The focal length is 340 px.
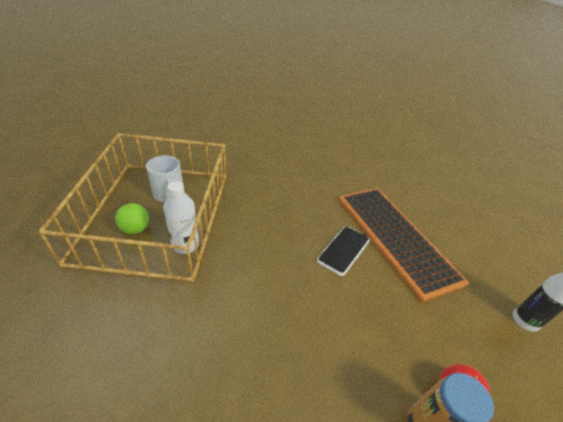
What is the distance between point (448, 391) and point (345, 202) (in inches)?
21.75

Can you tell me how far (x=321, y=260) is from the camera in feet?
2.556

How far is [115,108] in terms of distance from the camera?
125.3 cm

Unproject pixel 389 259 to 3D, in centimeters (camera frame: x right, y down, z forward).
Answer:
(25.3, 11.5, 80.1)

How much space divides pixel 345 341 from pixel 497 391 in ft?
0.900

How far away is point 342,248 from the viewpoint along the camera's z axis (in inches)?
32.07

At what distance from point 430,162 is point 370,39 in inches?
52.29

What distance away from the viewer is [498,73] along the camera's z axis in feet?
6.097

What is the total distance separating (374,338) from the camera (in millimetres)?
653

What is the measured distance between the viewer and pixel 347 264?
2.552ft

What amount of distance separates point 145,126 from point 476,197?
1.090 meters

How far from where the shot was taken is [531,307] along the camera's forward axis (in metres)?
0.677

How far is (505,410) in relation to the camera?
0.574m

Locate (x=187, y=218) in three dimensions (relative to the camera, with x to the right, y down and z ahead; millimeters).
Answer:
(-199, 18, 706)

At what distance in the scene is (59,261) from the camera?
70.4cm

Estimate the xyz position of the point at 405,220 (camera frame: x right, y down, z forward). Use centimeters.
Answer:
(32.3, 2.7, 89.7)
